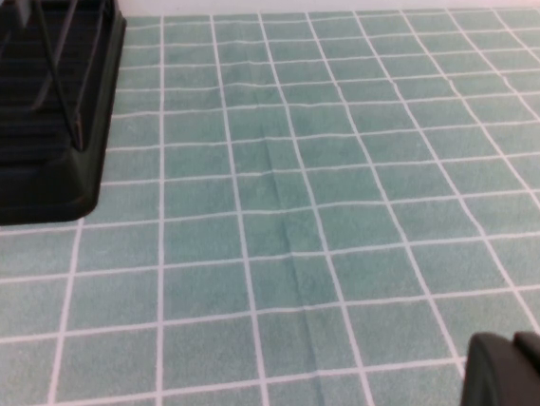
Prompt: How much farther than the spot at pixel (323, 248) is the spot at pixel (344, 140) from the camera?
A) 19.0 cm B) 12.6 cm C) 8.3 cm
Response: C

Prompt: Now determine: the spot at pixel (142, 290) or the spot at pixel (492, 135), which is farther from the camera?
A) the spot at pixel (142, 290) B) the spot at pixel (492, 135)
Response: B

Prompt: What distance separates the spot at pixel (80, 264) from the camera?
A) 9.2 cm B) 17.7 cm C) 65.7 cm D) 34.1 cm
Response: D

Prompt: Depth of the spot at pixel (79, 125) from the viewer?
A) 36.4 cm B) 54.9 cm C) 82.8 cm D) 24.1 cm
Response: A

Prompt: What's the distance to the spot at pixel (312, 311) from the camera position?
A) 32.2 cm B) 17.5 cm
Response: A

